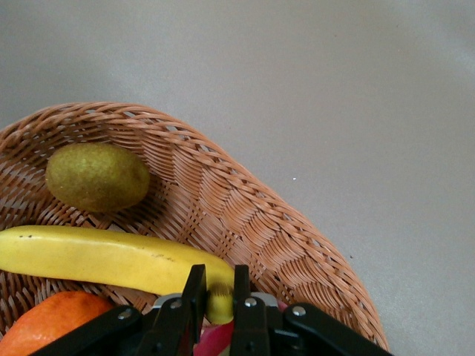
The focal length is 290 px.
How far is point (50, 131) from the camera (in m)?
0.206
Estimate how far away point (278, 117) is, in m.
0.266
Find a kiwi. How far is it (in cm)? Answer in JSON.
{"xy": [97, 177], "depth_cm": 19.2}
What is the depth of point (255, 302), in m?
0.118
